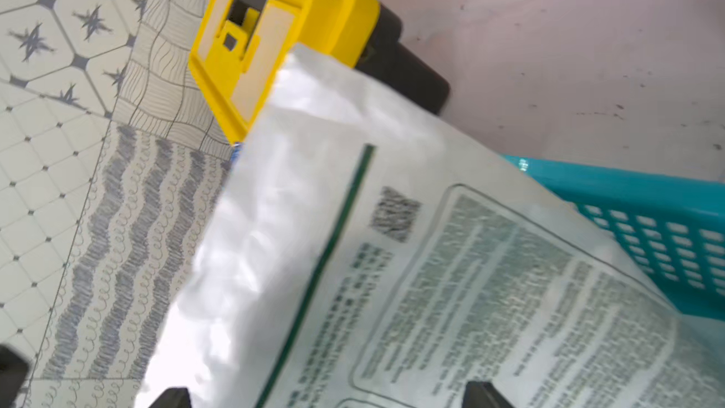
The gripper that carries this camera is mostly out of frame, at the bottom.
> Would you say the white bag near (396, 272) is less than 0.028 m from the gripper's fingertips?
nope
